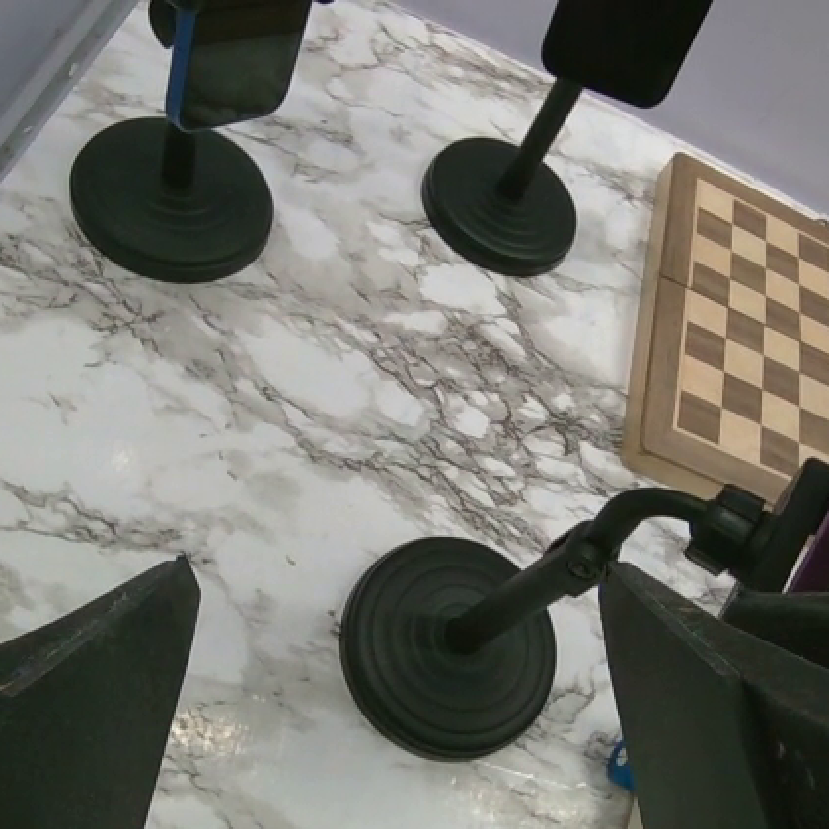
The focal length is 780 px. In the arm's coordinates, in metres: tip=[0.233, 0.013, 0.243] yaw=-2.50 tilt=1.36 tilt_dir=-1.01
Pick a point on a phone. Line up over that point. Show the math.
Phone: at (618, 48)
Going straight down, the gripper lands at: (243, 748)
Gap right in the picture ≈ 0.132 m
Gap up in the picture ≈ 0.321 m
Picture right, in the arm's axes = (cos(yaw), sin(yaw)) = (cos(-2.50), sin(-2.50)) = (-0.801, -0.598)
Picture up, in the arm's axes = (-sin(yaw), cos(yaw)) = (0.598, -0.801)
Move = gap right × picture right + gap up × picture up = 0.132 × (-0.801, -0.598) + 0.321 × (0.598, -0.801) = (0.086, -0.336) m
Target = tip + move = (0.233, 0.013) + (0.086, -0.336) = (0.319, -0.323) m
Distance to move = √(0.086² + (-0.336)²) = 0.347 m
Lined up to begin with (within 0.02 m)? 0.347 ≥ 0.02, so no
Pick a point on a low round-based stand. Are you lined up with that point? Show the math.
Low round-based stand: at (172, 202)
Going straight down, the gripper lands at: (243, 748)
Gap right in the picture ≈ -0.072 m
Gap up in the picture ≈ 0.287 m
Picture right, in the arm's axes = (cos(yaw), sin(yaw)) = (cos(-2.50), sin(-2.50)) = (-0.801, -0.598)
Picture up, in the arm's axes = (-sin(yaw), cos(yaw)) = (0.598, -0.801)
Move = gap right × picture right + gap up × picture up = -0.072 × (-0.801, -0.598) + 0.287 × (0.598, -0.801) = (0.229, -0.187) m
Target = tip + move = (0.233, 0.013) + (0.229, -0.187) = (0.462, -0.174) m
Distance to move = √(0.229² + (-0.187)²) = 0.296 m
Lined up (within 0.02 m)? 0.296 ≥ 0.02, so no
